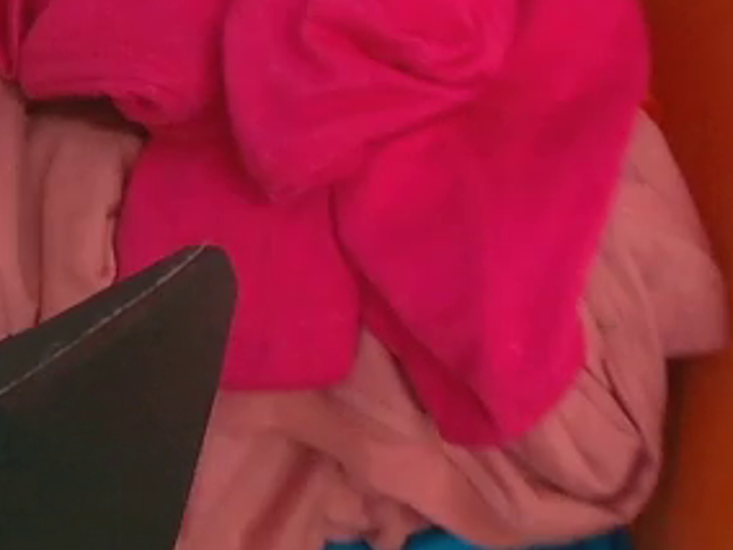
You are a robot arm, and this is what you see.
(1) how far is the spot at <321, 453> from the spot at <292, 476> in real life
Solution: 1.2 cm
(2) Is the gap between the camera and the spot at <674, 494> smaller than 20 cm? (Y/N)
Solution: N
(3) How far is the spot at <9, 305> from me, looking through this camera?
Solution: 31.0 cm
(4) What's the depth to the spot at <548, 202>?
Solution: 29.8 cm
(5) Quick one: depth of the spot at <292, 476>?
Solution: 34.7 cm
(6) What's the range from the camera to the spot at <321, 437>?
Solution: 32.9 cm
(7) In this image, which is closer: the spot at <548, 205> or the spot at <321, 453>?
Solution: the spot at <548, 205>
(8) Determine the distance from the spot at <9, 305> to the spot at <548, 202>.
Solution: 15.9 cm
